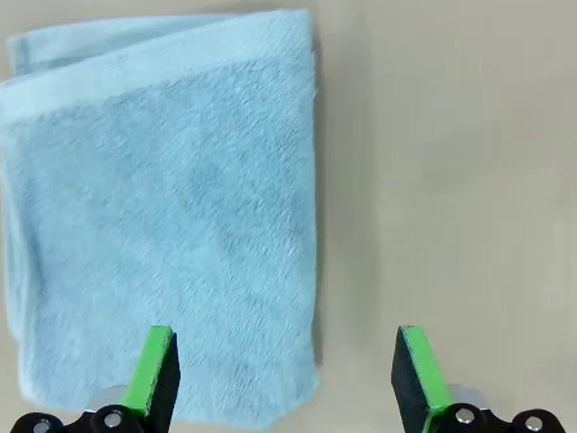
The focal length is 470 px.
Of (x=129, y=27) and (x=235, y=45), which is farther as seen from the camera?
(x=129, y=27)

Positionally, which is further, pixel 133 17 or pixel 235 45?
pixel 133 17

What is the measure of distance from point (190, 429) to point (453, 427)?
0.212m

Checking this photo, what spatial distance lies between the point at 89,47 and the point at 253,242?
0.130 m

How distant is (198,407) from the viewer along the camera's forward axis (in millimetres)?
211

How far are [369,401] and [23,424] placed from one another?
18.9 cm

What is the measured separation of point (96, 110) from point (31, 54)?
0.210ft

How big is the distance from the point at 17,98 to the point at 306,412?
0.228 metres

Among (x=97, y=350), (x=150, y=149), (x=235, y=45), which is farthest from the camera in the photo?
(x=97, y=350)

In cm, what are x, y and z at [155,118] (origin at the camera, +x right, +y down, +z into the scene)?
(-6.0, -4.4, 20.2)

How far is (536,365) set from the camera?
8.79 inches

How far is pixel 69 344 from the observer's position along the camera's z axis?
0.767 feet

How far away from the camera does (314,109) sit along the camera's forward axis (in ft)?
0.686

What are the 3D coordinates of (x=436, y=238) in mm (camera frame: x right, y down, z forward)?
(70, 10, 215)

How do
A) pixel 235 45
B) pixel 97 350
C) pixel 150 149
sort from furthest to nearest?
1. pixel 97 350
2. pixel 150 149
3. pixel 235 45

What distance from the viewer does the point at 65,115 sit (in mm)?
206

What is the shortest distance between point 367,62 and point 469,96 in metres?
0.049

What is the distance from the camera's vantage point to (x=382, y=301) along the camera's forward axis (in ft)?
0.738

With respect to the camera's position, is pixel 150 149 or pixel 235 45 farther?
pixel 150 149

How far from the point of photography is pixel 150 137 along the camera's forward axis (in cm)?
20.5

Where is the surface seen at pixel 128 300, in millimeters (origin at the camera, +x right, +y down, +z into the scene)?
(-82, 43, 229)

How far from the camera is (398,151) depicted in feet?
0.684

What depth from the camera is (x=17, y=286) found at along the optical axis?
239 mm
